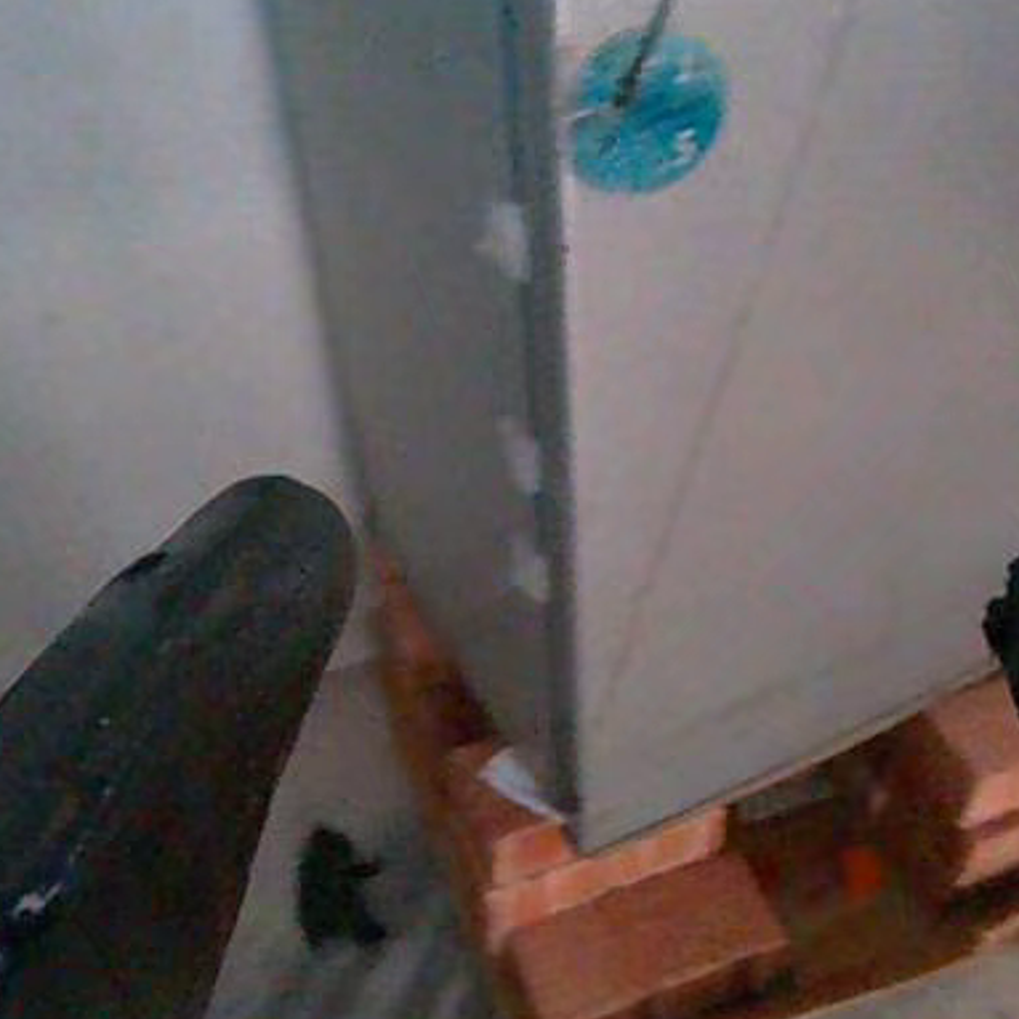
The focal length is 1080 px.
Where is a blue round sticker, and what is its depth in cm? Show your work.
Position in the image: (645, 129)
Edge pixels: (639, 193), (654, 45)
Apparent size = sqrt((654 - 639)**2 + (193 - 45)**2) = 149 px
Actual size ~ 5.9 cm
Distance = focal length * actual size / apparent size = 1080 * 5.9 / 149 = 42.8 cm
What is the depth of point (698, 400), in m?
0.56
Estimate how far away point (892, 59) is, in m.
0.50
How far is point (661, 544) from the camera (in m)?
0.60
